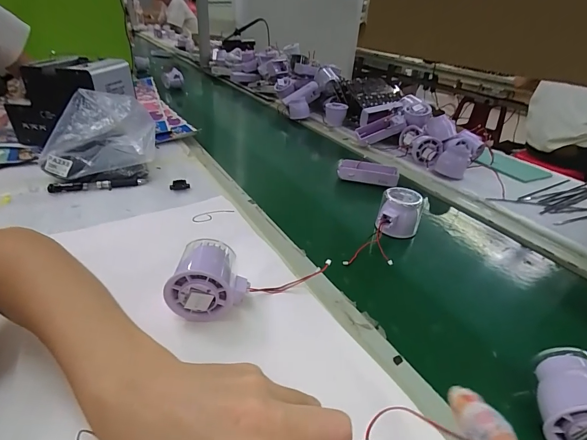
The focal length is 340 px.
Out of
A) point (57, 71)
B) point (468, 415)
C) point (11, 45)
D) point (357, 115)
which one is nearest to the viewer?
point (468, 415)

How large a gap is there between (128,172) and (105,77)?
223 mm

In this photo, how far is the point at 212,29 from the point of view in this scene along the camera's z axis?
6.665 ft

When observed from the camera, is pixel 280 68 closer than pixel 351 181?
No

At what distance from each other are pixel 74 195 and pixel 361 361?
0.457 meters

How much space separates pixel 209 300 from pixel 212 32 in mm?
2179

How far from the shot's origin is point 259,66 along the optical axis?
4.001 feet

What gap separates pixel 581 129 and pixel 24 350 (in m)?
1.854

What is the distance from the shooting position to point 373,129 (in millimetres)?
748

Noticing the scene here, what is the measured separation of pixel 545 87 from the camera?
1439 millimetres

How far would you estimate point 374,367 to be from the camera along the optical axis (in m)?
0.274

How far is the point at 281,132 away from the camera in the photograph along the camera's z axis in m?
1.023

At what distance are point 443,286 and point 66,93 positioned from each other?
2.231ft

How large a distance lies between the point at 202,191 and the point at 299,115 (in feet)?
1.615

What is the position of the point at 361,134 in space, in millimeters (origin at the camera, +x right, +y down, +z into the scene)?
(152, -192, 758)

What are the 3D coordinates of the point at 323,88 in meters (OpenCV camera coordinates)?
(0.081, -0.356, 0.913)

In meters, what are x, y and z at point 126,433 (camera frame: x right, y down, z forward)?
(-0.078, 0.100, 0.158)

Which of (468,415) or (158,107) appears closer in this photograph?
(468,415)

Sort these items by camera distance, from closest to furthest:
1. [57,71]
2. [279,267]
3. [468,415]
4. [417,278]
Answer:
1. [468,415]
2. [279,267]
3. [417,278]
4. [57,71]

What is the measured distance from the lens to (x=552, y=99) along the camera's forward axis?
1.427 meters

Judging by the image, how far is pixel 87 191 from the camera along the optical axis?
50.5 centimetres

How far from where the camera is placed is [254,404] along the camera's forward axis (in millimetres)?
160

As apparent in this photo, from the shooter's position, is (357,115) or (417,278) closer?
(417,278)
